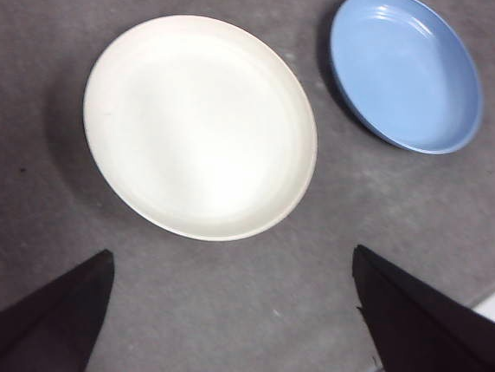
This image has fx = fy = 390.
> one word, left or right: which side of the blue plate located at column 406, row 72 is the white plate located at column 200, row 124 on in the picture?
Left
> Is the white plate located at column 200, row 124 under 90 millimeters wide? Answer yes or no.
No
